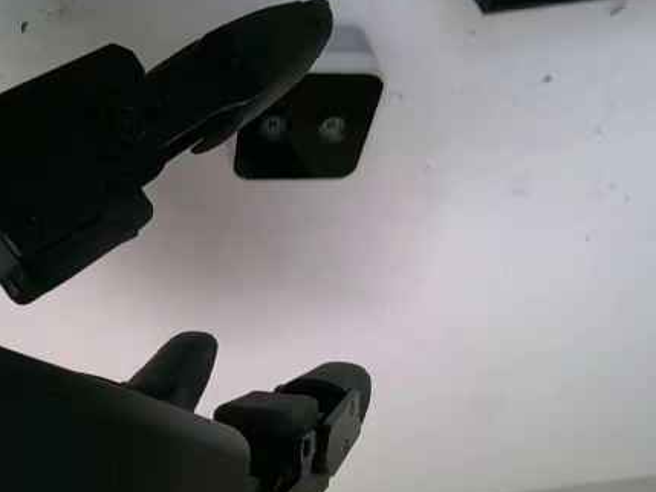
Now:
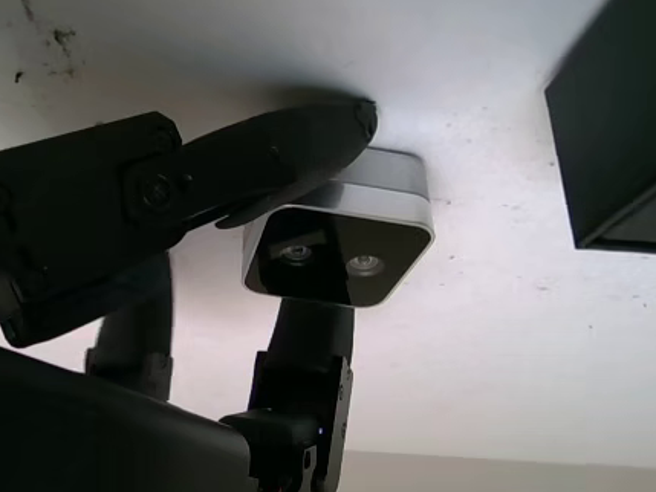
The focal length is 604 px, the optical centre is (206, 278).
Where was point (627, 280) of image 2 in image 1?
[594, 164]
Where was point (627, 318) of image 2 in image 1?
[616, 220]
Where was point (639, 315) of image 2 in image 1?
[625, 213]
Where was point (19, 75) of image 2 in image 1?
[24, 25]
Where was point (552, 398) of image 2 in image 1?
[590, 362]
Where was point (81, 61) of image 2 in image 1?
out of view
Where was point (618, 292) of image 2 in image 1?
[593, 184]
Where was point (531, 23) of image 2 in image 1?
out of view
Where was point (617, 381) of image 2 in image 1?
[643, 321]
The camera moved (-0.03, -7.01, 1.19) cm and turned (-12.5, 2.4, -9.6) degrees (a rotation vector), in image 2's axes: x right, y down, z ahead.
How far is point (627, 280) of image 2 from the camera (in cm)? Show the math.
Match in image 1: (594, 164)
Lens distortion: small
Without the rotation = (594, 164) rotated by (12.5, -2.4, 9.6) degrees = (604, 94)
Parallax in y = 94 - 280 = -186 px
Pixels from centre = 94 - 278 = -184 px
Depth = (focal length · move down - pixels from centre · move ahead) / parallax = (604 · (-7.01) - (-184) · 1.19) / (-186) = (-4234.04 - (-218.96)) / (-186) = -4015.08 / (-186) = 21.6 cm
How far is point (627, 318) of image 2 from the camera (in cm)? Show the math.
Match in image 1: (616, 220)
Lens distortion: small
Without the rotation = (616, 220) rotated by (12.5, -2.4, 9.6) degrees = (608, 155)
Parallax in y = 155 - 318 = -163 px
Pixels from centre = 155 - 278 = -123 px
Depth = (focal length · move down - pixels from centre · move ahead) / parallax = (604 · (-7.01) - (-123) · 1.19) / (-163) = (-4234.04 - (-146.37)) / (-163) = -4087.67 / (-163) = 25.1 cm
